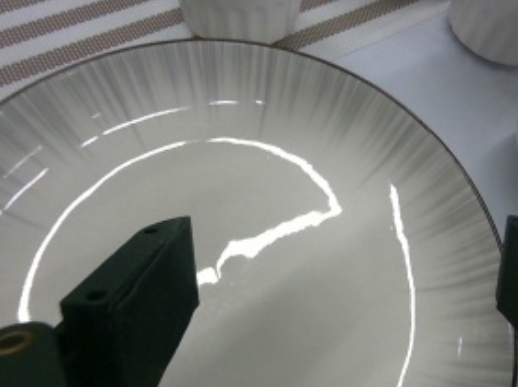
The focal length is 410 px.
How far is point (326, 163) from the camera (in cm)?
16.6
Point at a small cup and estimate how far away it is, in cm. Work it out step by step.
Pixel: (232, 12)
Edges: (184, 14), (298, 14)
Span in the image = 298 − 184 = 114 px
True span ≈ 5.5 cm
Depth = focal length × true span ÷ span in the image = 410 × 5.5 ÷ 114 = 19.8 cm
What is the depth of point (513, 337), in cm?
12.3
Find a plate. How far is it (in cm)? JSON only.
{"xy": [350, 337], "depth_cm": 14.4}
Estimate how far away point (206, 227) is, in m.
0.154
